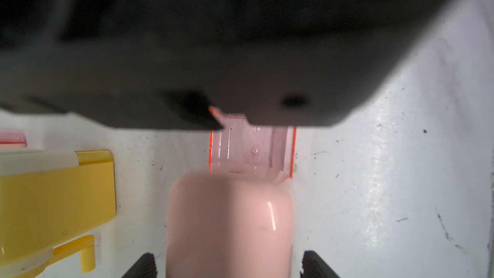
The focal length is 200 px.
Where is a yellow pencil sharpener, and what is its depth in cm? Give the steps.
Location: (31, 198)
Edges: (31, 149), (39, 273)
Apparent span = sqrt((39 - 31)^2 + (273 - 149)^2) = 124 px
Physical span: about 7.6 cm
Distance from the camera = focal length * physical span / apparent span = 200 * 7.6 / 124 = 12.3 cm
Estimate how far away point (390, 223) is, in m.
0.127
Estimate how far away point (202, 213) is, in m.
0.075
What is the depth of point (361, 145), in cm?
13.0
